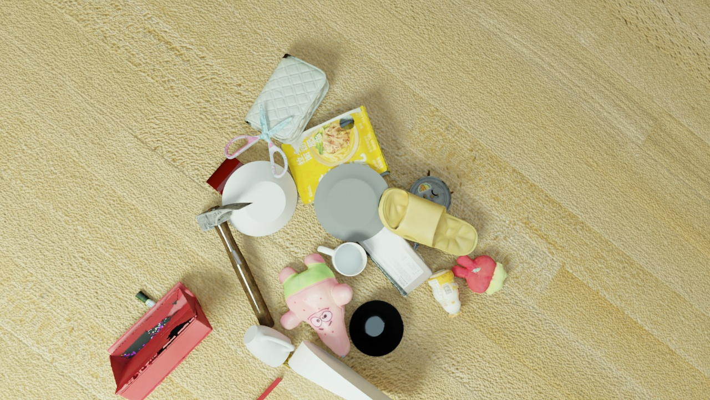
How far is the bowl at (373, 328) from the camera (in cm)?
116.4
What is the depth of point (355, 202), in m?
1.143
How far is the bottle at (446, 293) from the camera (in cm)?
118.3
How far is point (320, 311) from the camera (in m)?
1.081
